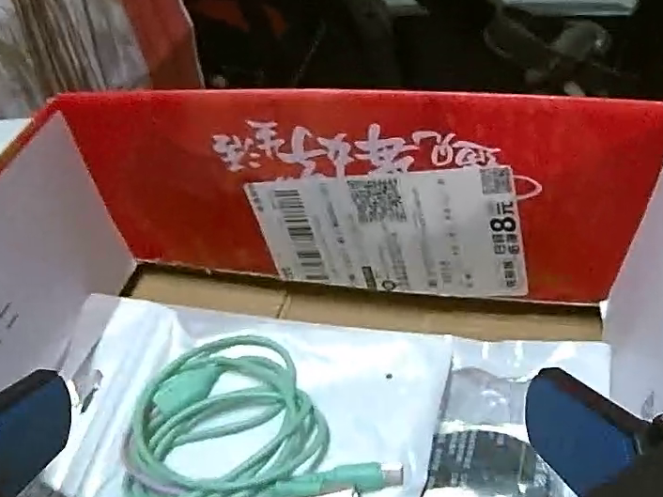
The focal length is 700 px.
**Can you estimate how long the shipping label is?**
129 millimetres.

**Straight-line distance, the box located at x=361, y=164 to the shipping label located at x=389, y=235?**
40 millimetres.

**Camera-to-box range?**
315 millimetres.

